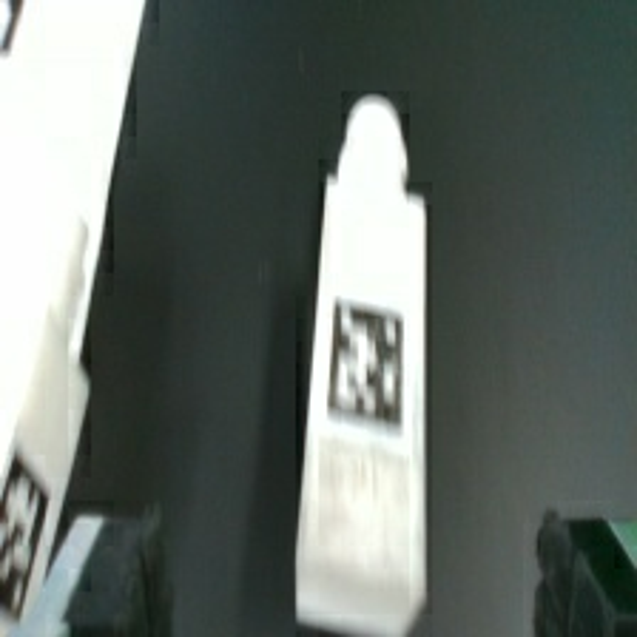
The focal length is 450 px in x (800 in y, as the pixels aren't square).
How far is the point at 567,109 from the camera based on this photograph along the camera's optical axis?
18.2 cm

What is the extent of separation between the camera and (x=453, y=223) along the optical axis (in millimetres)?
165

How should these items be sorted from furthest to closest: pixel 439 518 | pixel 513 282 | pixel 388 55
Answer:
pixel 388 55, pixel 513 282, pixel 439 518

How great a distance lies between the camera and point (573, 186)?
0.173m

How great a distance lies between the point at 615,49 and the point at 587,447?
106mm

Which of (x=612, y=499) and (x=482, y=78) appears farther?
(x=482, y=78)

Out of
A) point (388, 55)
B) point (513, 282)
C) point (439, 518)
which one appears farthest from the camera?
point (388, 55)

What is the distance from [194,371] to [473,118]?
118 mm

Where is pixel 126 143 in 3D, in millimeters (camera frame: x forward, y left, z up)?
(163, 71, 35)

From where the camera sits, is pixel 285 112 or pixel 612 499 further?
pixel 285 112

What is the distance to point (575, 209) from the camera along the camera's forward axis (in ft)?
0.560

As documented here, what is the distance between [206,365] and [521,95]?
0.137m

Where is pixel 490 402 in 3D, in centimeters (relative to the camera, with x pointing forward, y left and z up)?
(14.9, -5.5, -1.7)

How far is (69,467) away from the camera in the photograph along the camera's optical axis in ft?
0.437

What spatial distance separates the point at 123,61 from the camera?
0.553ft

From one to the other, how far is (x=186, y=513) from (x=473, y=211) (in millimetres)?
116

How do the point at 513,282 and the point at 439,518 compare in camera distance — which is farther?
the point at 513,282

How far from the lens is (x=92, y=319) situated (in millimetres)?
146

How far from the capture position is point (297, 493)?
0.138m

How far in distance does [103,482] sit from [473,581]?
11.2 centimetres

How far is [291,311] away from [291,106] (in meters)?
0.049

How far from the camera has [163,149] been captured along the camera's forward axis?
16.4cm

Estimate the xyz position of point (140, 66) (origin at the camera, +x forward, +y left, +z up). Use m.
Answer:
(0.172, 0.070, 0.053)
